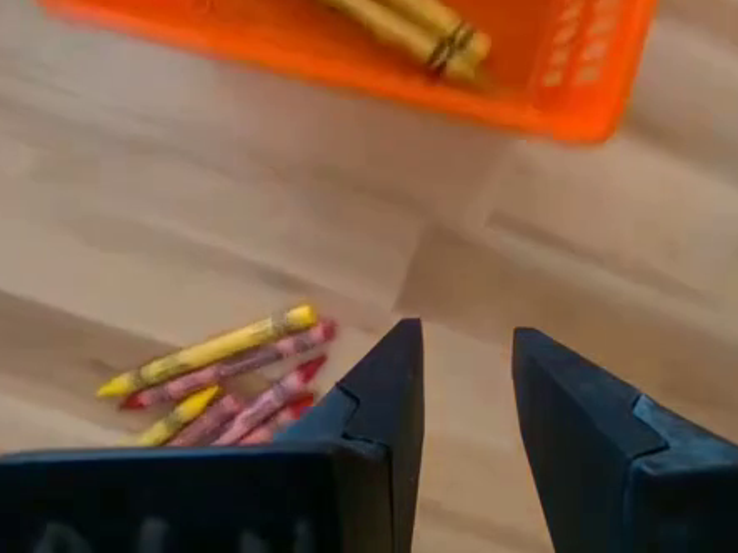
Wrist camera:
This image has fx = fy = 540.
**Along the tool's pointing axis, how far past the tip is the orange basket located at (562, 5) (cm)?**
approx. 11 centimeters

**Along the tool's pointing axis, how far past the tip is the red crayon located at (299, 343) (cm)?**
approx. 9 centimeters

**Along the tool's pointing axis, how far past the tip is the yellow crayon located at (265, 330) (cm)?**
approx. 9 centimeters

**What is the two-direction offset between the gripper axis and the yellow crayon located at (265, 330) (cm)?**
7 centimeters left, 5 centimeters down

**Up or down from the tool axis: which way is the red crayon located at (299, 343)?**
down

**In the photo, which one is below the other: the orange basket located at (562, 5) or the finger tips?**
the finger tips

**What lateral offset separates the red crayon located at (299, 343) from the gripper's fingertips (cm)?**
6 centimeters left

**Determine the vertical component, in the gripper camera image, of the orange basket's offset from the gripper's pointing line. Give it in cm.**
7 centimeters up

